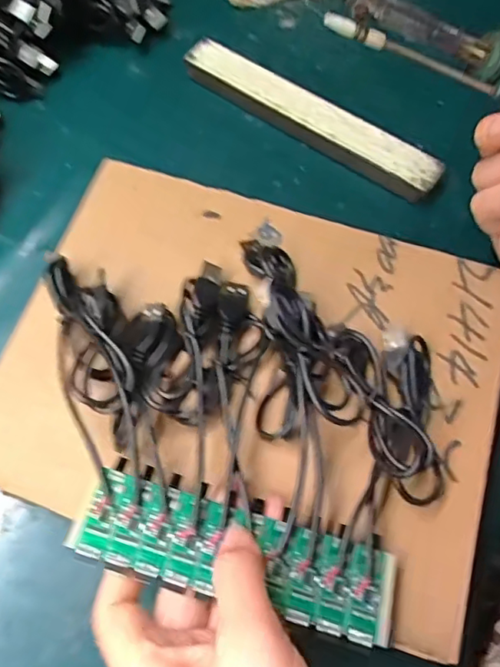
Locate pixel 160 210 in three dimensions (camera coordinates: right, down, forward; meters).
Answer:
(-0.056, -0.076, 0.349)

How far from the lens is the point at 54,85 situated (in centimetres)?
42.9

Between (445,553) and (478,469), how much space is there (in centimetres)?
4.6

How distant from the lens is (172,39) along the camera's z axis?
0.450 metres

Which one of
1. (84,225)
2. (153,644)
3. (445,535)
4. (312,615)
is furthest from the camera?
(84,225)

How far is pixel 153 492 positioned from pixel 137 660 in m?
0.071

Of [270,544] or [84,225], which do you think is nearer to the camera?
[270,544]

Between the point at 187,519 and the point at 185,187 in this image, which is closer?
the point at 187,519

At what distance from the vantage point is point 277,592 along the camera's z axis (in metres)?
0.247

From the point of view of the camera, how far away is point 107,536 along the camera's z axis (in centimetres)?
24.9

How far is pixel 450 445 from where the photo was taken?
0.979ft

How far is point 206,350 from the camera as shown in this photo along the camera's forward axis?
0.301 meters

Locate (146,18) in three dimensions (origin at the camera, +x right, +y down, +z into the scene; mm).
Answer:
(-81, -246, 436)

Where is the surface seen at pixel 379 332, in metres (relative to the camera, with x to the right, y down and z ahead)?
(0.071, -0.001, 0.317)

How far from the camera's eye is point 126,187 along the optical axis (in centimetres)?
35.1

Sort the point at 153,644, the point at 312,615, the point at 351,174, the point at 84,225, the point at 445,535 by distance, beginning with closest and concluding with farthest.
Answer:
the point at 153,644 < the point at 312,615 < the point at 445,535 < the point at 84,225 < the point at 351,174

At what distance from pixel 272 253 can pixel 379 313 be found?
69 mm

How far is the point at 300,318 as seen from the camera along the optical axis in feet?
0.937

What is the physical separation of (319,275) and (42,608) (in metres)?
0.234

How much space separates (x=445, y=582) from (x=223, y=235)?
8.59 inches

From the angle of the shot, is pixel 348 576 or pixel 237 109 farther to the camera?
pixel 237 109

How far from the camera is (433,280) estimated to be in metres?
0.336

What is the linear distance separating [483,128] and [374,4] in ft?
0.288
